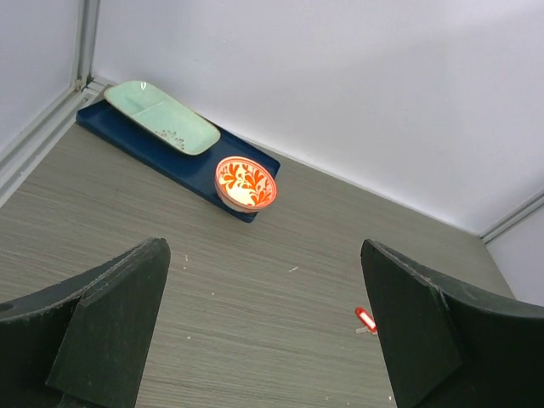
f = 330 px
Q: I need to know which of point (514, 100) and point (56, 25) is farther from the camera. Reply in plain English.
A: Point (514, 100) is more distant.
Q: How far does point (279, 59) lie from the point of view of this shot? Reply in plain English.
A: 68.1 cm, roughly.
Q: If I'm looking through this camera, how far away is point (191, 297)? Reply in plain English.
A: Estimated at 45.4 cm.
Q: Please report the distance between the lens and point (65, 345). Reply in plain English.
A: About 7.5 cm.
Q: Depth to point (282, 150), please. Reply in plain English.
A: Roughly 82.0 cm from the viewpoint.
